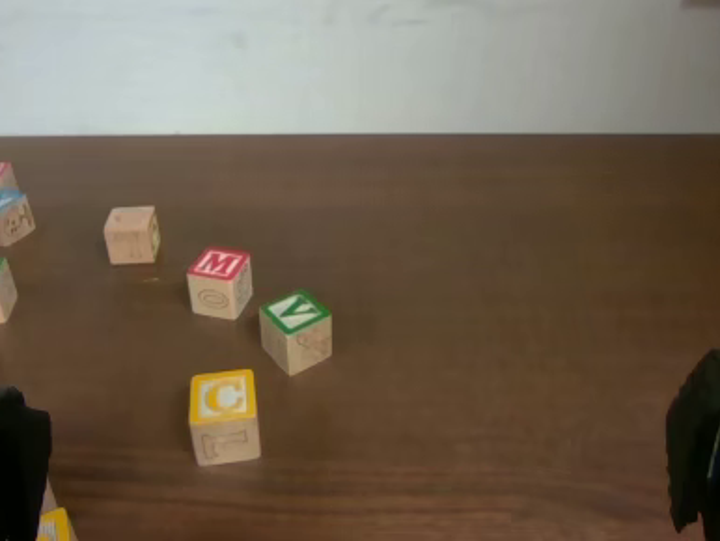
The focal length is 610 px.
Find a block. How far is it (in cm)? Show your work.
Position in the image: (226, 441)
Opposite edges: (218, 374), (228, 461)
Apparent size = √((228 - 218)² + (461 - 374)²) = 88 px
Physical size ≈ 4.0 cm
Depth = focal length · physical size / apparent size = 610 · 4.0 / 88 = 27.7 cm
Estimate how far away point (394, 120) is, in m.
0.621
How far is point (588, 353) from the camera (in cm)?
34.9
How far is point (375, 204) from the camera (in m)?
0.504
